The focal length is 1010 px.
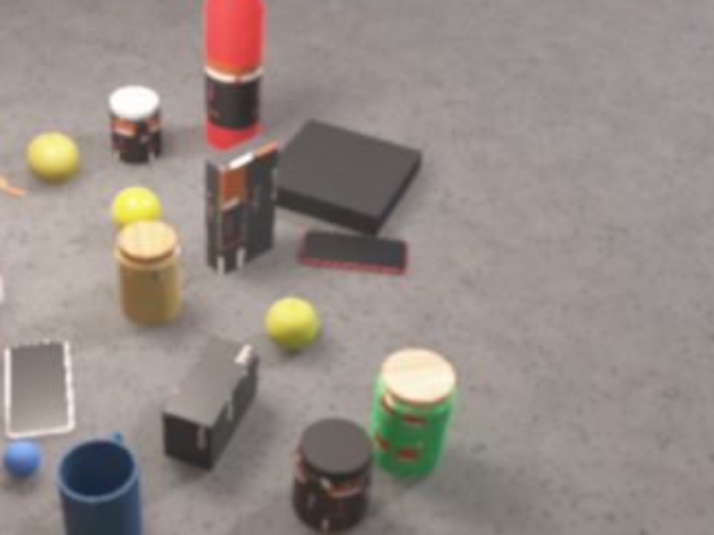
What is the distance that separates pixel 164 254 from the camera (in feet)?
4.067

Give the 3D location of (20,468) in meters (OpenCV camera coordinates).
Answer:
(-0.363, 0.216, 1.078)

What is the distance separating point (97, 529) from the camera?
99.4 centimetres

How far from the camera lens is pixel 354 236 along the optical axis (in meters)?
1.478

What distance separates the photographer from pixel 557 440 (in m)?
1.220

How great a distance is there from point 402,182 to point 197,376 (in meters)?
0.542

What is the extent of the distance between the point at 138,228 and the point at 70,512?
405mm

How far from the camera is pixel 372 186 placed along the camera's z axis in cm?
152.6

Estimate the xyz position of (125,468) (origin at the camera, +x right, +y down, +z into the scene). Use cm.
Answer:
(-24.1, 20.9, 104.2)

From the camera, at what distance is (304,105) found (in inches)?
69.52

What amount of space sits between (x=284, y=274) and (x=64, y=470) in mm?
487

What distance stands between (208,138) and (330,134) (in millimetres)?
199

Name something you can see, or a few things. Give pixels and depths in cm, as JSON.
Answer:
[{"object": "jar", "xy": [136, 127], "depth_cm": 153.1}, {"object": "mug", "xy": [101, 518], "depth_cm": 98.4}, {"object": "phone", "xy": [38, 389], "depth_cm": 119.1}]

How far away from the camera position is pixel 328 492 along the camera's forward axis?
103.2 cm

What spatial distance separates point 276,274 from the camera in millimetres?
1409
